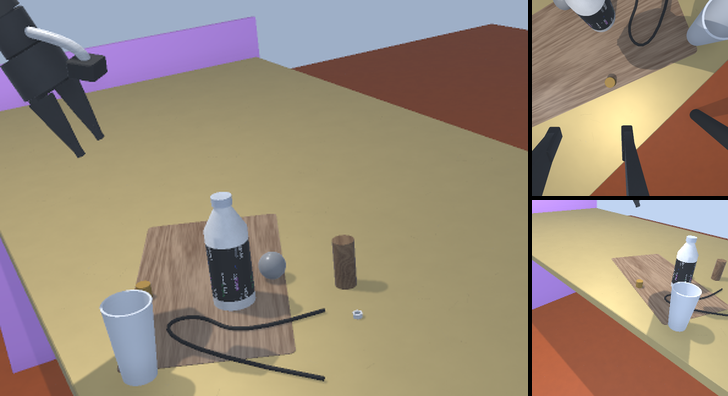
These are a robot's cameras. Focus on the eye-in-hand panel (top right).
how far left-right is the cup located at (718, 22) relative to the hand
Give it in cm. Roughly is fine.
right by 20 centimetres
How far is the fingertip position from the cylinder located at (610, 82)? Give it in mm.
235 millimetres
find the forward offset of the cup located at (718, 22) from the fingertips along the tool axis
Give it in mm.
225 millimetres
